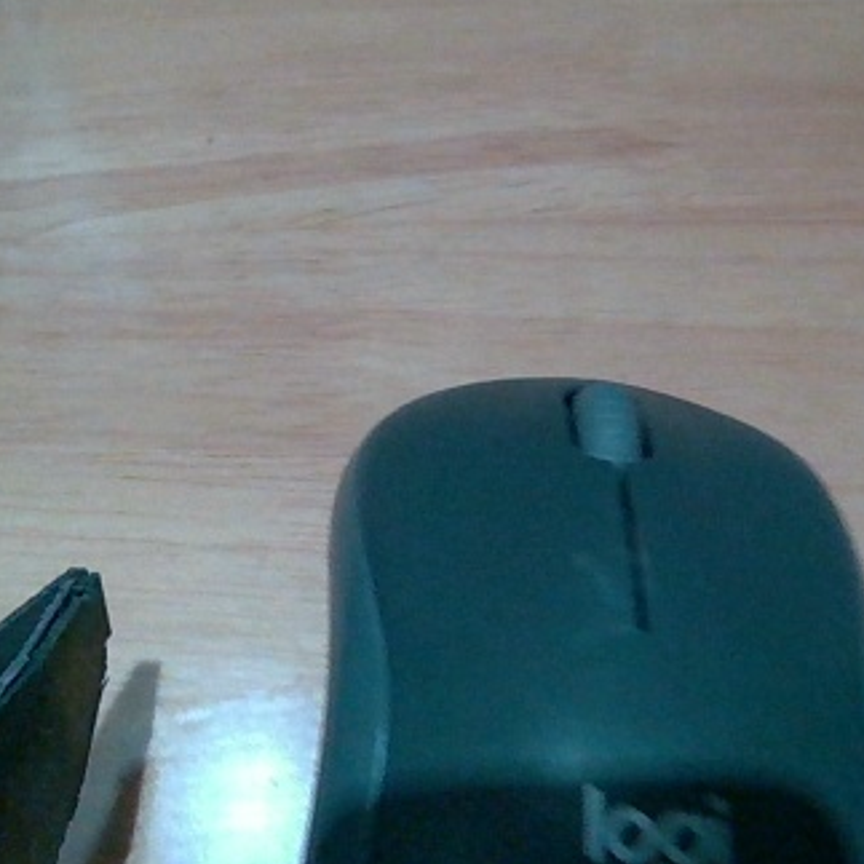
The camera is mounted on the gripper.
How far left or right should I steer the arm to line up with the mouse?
Right: 0.2 inches.
